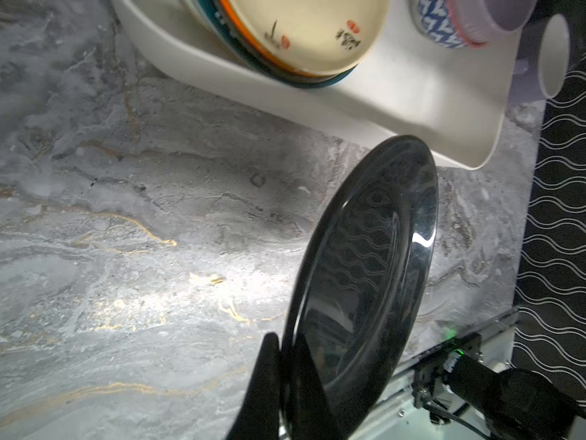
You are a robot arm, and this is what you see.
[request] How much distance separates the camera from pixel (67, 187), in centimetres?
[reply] 15.4 centimetres.
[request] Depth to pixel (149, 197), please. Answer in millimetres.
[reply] 179 millimetres.
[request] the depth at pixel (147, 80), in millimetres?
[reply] 165 millimetres.
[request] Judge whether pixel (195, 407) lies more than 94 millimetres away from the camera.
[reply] Yes.
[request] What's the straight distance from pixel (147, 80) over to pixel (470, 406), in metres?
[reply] 0.586 metres.
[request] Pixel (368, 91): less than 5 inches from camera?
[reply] No.
